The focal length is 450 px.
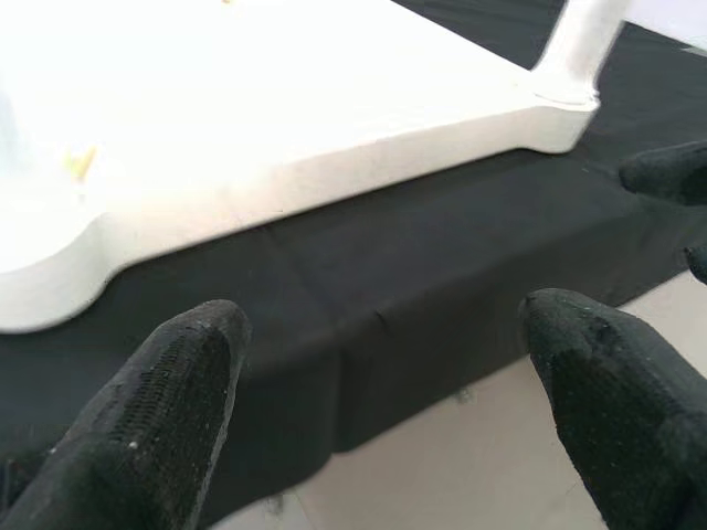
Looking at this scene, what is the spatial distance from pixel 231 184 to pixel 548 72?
24.2 cm

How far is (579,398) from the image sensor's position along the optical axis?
76 millimetres

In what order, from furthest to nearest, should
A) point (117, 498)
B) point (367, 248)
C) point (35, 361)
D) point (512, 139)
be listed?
1. point (512, 139)
2. point (367, 248)
3. point (35, 361)
4. point (117, 498)

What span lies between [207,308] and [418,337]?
0.532 ft

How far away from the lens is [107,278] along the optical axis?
0.204 m

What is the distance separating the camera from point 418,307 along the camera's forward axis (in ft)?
0.741

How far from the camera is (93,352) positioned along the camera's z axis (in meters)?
0.180

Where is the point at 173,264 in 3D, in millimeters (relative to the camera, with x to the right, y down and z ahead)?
(-91, 0, 221)

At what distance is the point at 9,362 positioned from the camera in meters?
0.172

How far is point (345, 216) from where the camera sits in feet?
0.861

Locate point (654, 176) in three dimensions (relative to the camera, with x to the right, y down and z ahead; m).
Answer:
(0.136, -0.041, 0.205)

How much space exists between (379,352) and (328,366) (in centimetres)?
3.1

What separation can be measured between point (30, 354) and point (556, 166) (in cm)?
33.8

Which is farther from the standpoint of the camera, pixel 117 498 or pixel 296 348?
pixel 296 348

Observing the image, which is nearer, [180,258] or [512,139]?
[180,258]

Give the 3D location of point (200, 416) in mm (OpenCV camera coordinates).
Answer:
(-26, 25, 73)

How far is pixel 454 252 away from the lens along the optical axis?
25.0 centimetres

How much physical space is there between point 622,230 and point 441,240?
0.447 feet

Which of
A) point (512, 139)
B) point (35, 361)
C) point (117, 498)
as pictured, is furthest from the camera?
point (512, 139)

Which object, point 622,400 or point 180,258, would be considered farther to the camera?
point 180,258

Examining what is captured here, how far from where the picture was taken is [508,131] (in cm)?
32.9

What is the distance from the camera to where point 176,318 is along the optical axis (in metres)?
0.082

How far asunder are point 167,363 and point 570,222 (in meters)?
0.273
